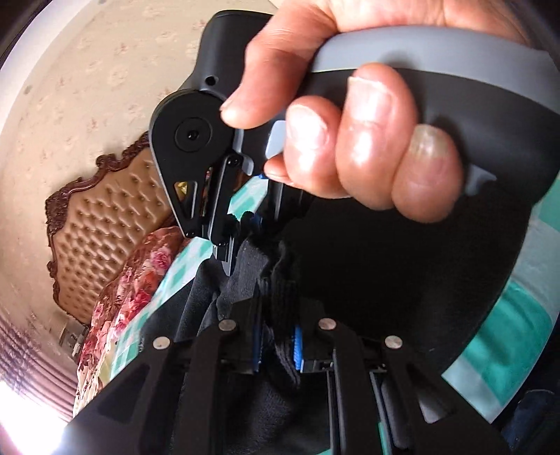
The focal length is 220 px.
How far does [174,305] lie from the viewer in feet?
0.815

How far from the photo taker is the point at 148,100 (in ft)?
3.682

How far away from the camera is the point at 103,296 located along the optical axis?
4.099 feet

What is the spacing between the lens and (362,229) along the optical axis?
17.5 cm

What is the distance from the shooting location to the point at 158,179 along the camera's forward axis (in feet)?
4.274

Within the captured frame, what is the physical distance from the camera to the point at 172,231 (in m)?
1.170

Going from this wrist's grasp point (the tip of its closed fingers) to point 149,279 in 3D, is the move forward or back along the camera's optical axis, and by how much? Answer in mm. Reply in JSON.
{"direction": "forward", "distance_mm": 724}

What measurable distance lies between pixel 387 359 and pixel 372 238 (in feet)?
0.394

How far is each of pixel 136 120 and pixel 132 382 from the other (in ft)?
5.547

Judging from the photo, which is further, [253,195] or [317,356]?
[253,195]

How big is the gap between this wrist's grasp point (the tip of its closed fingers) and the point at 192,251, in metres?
0.452

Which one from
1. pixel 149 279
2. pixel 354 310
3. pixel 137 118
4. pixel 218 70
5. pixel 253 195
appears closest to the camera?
pixel 218 70

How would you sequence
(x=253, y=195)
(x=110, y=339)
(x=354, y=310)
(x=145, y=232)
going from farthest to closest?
(x=145, y=232) → (x=110, y=339) → (x=253, y=195) → (x=354, y=310)

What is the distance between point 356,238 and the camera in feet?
0.563

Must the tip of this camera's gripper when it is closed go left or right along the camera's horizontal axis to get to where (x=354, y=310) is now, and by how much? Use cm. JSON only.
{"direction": "right", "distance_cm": 4.9}

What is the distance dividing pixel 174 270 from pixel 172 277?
34 mm

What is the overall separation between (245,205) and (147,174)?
121.2cm

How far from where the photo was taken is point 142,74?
0.999 meters

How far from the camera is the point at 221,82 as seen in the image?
0.299 ft

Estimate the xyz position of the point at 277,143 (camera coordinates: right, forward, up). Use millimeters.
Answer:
(-1, 114, 48)

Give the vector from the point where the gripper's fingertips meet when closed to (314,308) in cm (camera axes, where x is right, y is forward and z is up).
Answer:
(1.5, -4.6, 0.3)

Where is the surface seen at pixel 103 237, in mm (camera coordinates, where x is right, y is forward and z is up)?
(-1403, 1305, -58)

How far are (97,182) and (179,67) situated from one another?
1.032 m

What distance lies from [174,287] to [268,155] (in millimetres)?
447

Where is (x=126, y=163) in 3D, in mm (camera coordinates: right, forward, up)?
(-1075, 1193, 466)

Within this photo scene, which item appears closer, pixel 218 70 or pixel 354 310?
pixel 218 70

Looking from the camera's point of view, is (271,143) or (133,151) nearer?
(271,143)
